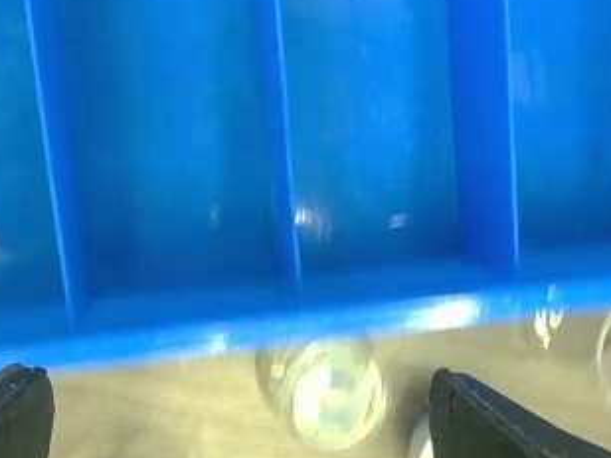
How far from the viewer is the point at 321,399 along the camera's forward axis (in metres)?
0.258

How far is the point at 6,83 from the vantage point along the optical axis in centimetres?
31.7

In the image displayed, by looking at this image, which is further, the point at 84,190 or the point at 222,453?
the point at 222,453

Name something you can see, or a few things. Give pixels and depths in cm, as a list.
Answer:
- blue bin (216, 330): 25.3 cm

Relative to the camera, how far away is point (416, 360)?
354 mm

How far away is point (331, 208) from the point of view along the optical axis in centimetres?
34.0

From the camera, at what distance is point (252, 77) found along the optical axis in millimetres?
331

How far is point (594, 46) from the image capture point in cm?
35.4

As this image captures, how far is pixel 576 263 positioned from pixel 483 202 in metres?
0.043

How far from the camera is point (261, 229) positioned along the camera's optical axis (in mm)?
335

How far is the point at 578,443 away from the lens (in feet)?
0.338

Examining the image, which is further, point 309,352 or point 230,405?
point 230,405

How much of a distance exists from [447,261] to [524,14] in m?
0.113

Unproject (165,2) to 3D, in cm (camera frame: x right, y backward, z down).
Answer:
(-5.8, -32.3, -9.3)

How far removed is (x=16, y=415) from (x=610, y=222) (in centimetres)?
30.4

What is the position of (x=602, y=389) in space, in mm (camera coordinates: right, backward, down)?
(140, -370, 77)
